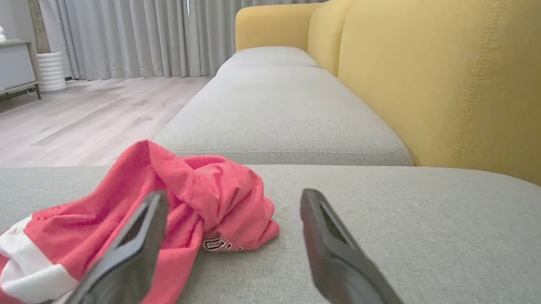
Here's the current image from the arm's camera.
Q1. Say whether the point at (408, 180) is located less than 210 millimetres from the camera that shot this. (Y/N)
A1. N

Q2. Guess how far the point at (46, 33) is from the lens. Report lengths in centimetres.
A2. Looking through the camera, the point at (46, 33) is about 294.2 centimetres away.

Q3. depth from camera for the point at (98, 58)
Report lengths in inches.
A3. The z-distance from the camera to the point at (98, 58) is 142.2 inches.

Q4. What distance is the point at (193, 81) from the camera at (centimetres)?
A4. Seen from the camera, the point at (193, 81) lies at a depth of 336.3 centimetres.

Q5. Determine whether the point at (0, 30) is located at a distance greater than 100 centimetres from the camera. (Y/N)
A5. Y

